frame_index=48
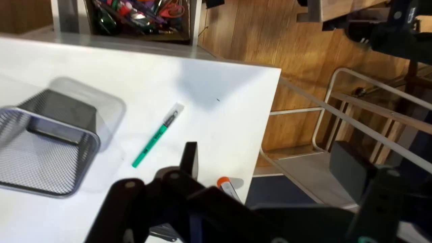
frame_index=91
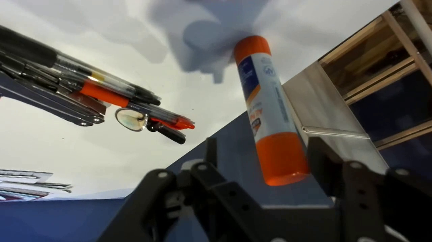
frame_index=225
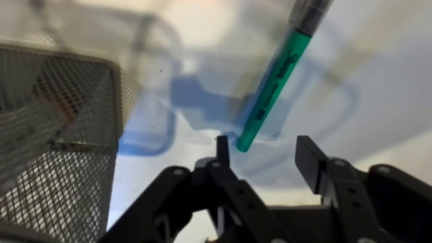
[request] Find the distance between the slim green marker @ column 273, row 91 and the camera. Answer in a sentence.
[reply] From the lens, the slim green marker @ column 273, row 91 is about 15.2cm away.
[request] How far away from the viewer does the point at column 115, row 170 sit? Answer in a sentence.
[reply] In camera coordinates, the point at column 115, row 170 has a depth of 19.4cm.
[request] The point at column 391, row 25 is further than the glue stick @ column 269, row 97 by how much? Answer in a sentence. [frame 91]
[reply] The depth gap between the glue stick @ column 269, row 97 and the farther point at column 391, row 25 is 88.6cm.
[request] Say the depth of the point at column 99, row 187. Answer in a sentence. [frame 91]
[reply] From where the picture was taken, the point at column 99, row 187 is about 44.8cm away.
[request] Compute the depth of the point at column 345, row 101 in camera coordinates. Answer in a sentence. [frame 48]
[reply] From where the picture was taken, the point at column 345, row 101 is about 139.4cm away.
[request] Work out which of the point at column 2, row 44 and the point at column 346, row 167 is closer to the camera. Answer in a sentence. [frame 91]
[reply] When the point at column 2, row 44 and the point at column 346, row 167 are compared by distance to the camera, the closer is the point at column 346, row 167.
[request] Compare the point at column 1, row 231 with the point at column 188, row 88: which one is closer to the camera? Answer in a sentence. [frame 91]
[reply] Of the two, the point at column 1, row 231 and the point at column 188, row 88, the one nearest the camera is the point at column 188, row 88.
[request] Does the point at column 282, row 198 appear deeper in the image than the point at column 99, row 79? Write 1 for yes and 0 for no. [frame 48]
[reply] 1
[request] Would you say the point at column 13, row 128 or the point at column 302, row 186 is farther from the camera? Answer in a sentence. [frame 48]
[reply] Measured from the camera, the farther of the point at column 13, row 128 and the point at column 302, row 186 is the point at column 302, row 186.
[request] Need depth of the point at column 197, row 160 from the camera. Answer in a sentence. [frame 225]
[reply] The depth of the point at column 197, row 160 is 19.0cm.
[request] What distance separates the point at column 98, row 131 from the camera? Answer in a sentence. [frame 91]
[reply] From the lens, the point at column 98, row 131 is about 26.4cm away.
